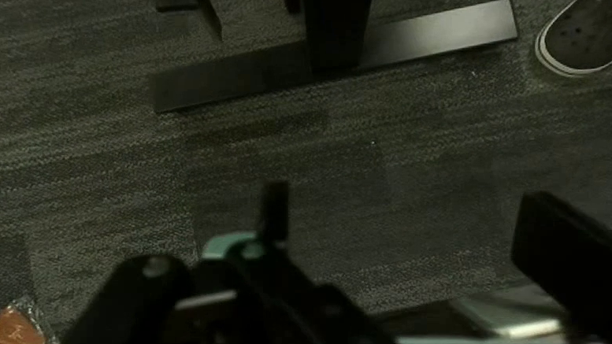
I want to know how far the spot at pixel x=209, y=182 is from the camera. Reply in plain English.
Estimated at 0.982m.
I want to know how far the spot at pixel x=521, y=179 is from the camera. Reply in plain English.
Estimated at 0.938m.
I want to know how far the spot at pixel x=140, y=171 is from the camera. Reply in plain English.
Estimated at 0.996m.
